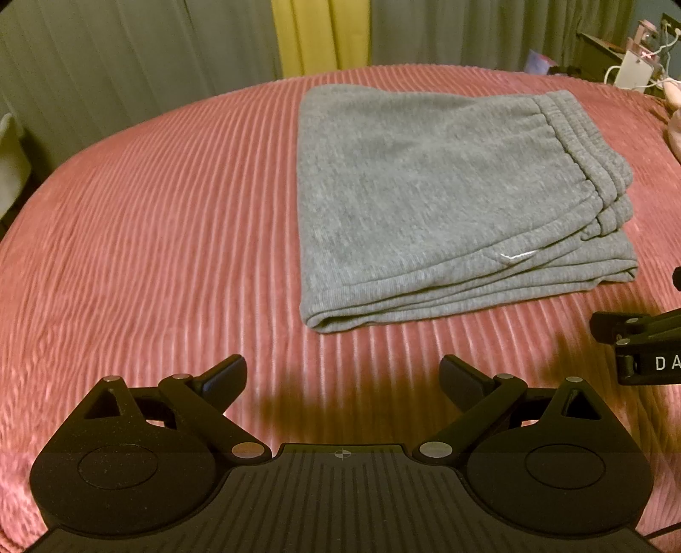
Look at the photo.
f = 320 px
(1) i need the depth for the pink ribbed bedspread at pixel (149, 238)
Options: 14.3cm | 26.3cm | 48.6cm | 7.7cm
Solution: 26.3cm
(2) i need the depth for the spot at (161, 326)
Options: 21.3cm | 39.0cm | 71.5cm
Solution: 21.3cm
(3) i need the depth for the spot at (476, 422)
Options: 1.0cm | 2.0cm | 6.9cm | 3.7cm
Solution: 6.9cm
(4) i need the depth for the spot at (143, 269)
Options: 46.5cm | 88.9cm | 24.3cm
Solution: 24.3cm
